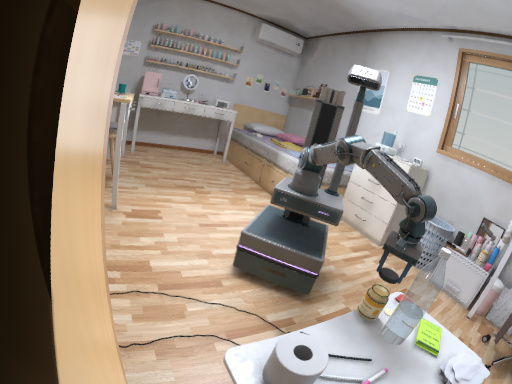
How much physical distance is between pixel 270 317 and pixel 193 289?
37.4 centimetres

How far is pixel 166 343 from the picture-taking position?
767mm

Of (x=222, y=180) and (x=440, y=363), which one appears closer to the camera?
(x=440, y=363)

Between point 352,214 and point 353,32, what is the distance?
248.5 centimetres

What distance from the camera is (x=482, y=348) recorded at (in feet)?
2.90

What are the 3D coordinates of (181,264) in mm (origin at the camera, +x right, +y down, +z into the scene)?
(-386, 376, 1237)

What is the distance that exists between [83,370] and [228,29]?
13.059 ft

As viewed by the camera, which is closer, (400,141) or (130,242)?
(130,242)

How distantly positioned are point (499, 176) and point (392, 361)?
192.6 cm

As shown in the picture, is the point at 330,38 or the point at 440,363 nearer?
the point at 440,363

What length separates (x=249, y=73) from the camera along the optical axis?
3.60 metres

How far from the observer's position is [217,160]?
140.07 inches

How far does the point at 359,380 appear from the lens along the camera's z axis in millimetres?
461

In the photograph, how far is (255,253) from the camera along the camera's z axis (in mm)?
1226

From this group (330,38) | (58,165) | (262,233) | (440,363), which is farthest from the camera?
(330,38)

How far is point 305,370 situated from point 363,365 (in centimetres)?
25.9

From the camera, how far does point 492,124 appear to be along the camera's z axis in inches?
57.70

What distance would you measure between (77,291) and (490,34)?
9.538ft

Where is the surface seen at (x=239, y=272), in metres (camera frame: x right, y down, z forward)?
(-0.088, 0.431, 1.306)

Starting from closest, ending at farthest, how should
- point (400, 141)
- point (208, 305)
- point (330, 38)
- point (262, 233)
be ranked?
point (208, 305)
point (262, 233)
point (400, 141)
point (330, 38)

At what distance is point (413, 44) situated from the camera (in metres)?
2.08

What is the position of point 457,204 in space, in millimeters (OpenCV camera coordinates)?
(1791, 111, 1752)

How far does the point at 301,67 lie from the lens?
3.85m
